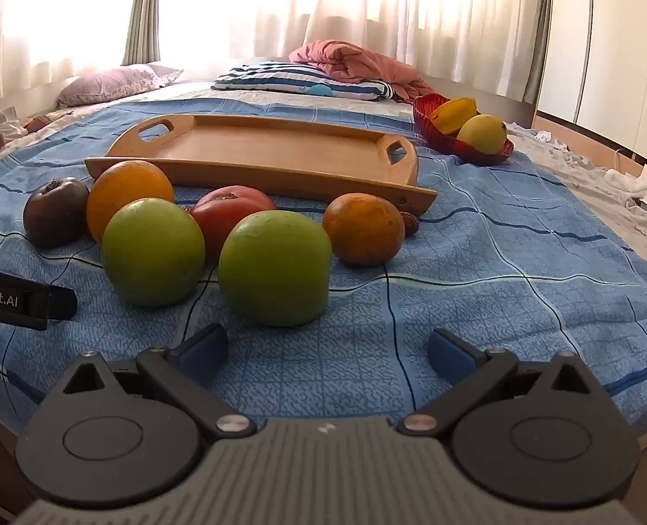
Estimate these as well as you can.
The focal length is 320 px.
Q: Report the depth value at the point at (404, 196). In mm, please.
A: 277 mm.
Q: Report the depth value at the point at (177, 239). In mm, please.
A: 145 mm.
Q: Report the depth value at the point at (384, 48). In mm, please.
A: 1445 mm.
